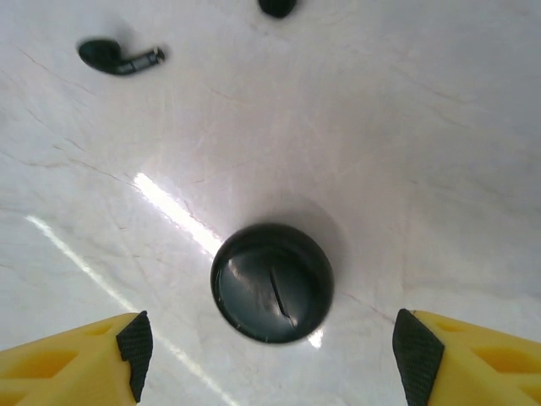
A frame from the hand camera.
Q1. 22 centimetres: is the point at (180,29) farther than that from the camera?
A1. No.

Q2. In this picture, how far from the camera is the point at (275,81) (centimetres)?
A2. About 12.6 centimetres.

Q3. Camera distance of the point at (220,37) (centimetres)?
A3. The depth is 12.7 centimetres.

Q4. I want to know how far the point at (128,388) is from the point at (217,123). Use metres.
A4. Roughly 0.096 metres in a straight line.

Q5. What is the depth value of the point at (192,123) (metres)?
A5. Roughly 0.138 metres from the viewpoint.

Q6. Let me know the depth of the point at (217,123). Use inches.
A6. It's roughly 5.3 inches from the lens.

